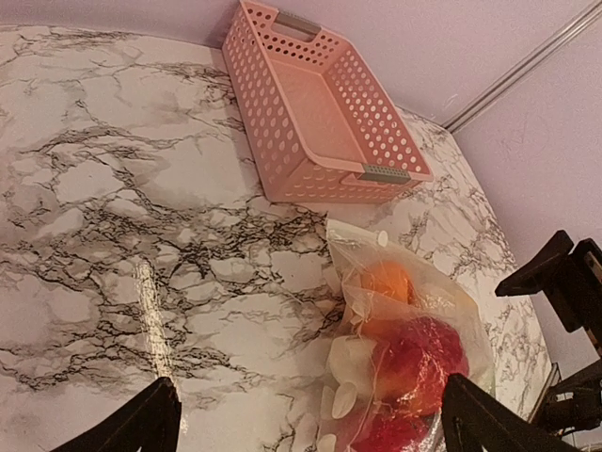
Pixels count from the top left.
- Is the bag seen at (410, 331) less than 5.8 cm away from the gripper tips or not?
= no
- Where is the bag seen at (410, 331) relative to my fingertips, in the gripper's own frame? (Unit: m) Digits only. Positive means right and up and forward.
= [0.070, -0.060, 0.095]
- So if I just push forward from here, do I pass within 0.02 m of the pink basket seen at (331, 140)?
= no
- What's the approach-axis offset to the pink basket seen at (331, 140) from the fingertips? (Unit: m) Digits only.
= 0.381
